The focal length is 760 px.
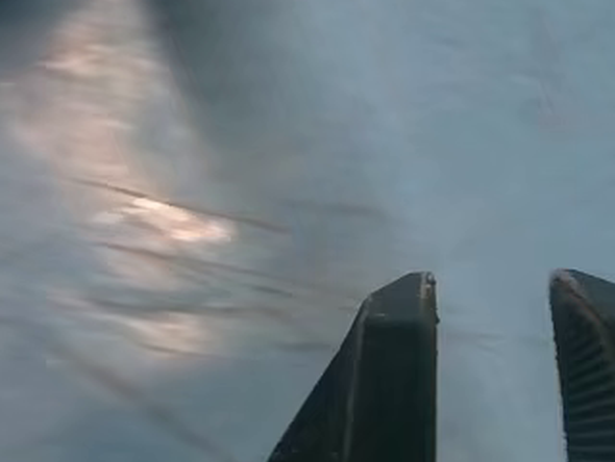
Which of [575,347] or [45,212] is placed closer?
[575,347]

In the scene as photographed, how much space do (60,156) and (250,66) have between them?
0.160 feet

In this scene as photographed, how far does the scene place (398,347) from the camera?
0.078m

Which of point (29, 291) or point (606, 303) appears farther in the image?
point (29, 291)

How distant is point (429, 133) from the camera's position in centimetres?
19.4

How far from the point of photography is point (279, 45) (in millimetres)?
191

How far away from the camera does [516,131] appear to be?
0.649ft

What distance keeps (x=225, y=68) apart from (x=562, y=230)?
3.75 inches

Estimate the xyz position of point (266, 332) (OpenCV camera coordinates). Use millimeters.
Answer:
(-9, 23, 179)

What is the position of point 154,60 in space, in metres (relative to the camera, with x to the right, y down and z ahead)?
(-0.036, -0.040, 0.185)

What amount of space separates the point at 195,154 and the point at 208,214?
14 millimetres

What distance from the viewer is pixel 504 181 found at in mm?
195

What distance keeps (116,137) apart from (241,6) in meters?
0.045

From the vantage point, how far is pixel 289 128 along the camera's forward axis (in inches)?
7.39

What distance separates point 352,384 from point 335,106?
0.126m

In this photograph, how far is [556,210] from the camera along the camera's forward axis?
195 mm

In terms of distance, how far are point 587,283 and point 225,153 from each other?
11.3 cm

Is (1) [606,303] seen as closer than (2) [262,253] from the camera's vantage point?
Yes

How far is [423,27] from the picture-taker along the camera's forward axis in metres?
0.199

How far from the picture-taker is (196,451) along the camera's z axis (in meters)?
0.175

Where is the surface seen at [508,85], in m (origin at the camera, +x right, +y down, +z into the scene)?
(0.054, -0.039, 0.200)
